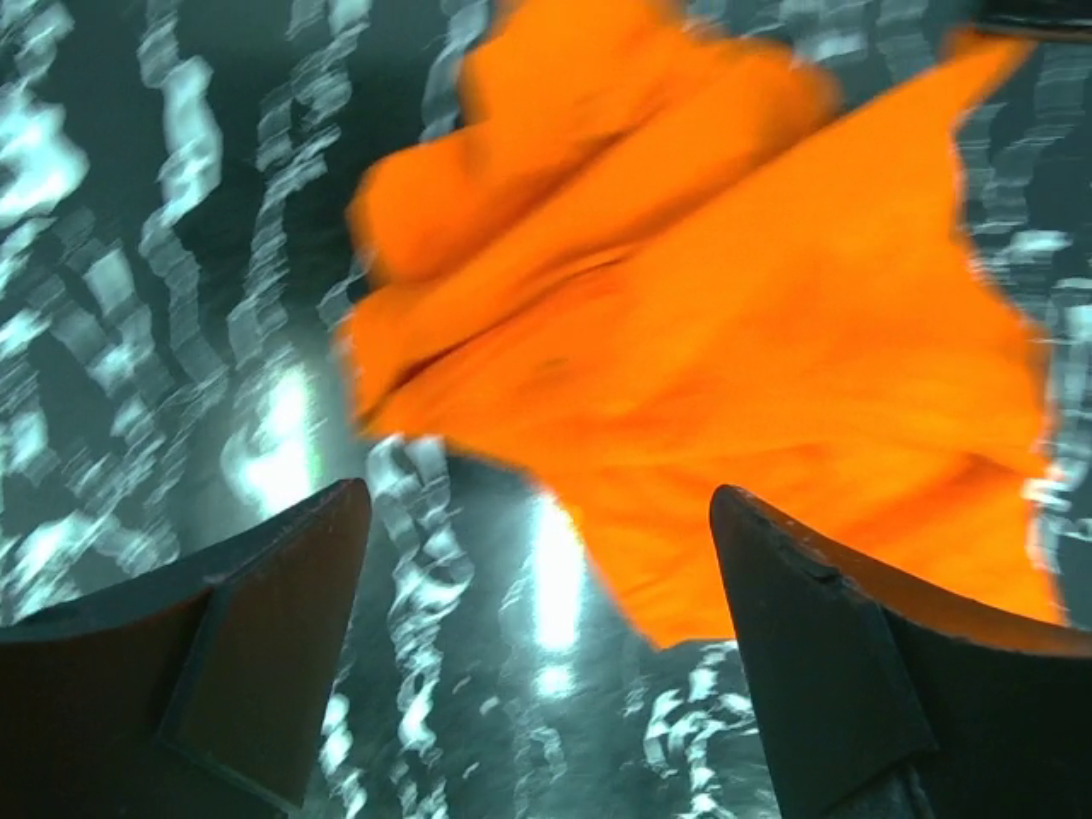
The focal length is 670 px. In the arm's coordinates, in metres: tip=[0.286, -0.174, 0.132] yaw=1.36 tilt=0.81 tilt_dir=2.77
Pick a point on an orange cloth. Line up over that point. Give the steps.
Orange cloth: pixel (669, 282)
Spot straight below the gripper: (500, 451)
Offset right in the image ~ 0.049 m
Offset up in the image ~ 0.058 m
Image right, in the arm's axes = (cos(yaw), sin(yaw)) = (cos(1.36), sin(1.36)) = (0.209, 0.978)
Image up, in the arm's axes = (-sin(yaw), cos(yaw)) = (-0.978, 0.209)
Move = offset right * image right + offset up * image up = 0.049 * (0.209, 0.978) + 0.058 * (-0.978, 0.209) = (-0.046, 0.060) m
Target = tip + move = (0.286, -0.174) + (-0.046, 0.060) = (0.240, -0.114) m
Length of the move = sqrt((-0.046)**2 + 0.060**2) = 0.076 m
Lined up before moving (within 0.02 m)? 0.076 >= 0.02, so no
